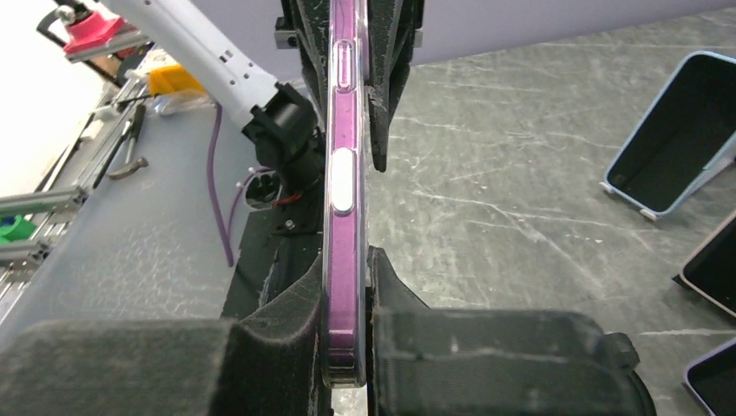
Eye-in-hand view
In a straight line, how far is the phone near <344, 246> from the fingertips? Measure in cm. 5.4cm
